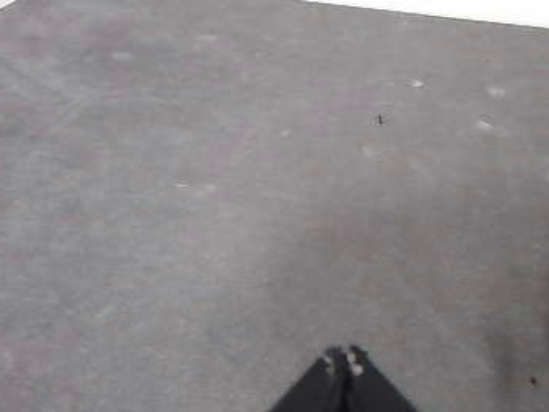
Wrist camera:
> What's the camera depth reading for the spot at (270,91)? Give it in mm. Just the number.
546
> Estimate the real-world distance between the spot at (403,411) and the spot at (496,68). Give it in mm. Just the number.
561
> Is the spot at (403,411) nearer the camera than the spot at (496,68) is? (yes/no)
Yes
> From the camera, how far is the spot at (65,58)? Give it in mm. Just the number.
578
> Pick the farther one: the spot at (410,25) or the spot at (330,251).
spot at (410,25)
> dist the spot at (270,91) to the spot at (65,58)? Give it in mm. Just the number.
164
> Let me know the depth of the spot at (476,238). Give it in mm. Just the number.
386
